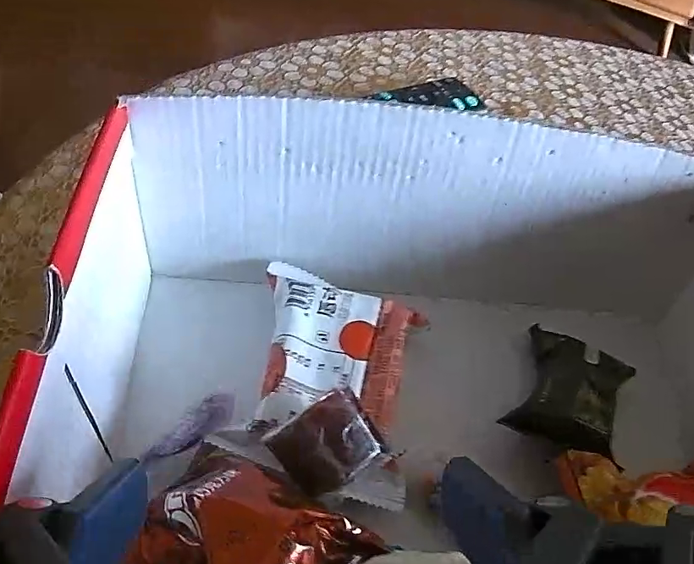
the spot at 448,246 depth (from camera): 28.4 centimeters.
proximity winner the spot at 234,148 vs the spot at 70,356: The spot at 70,356.
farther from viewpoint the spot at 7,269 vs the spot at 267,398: The spot at 7,269.
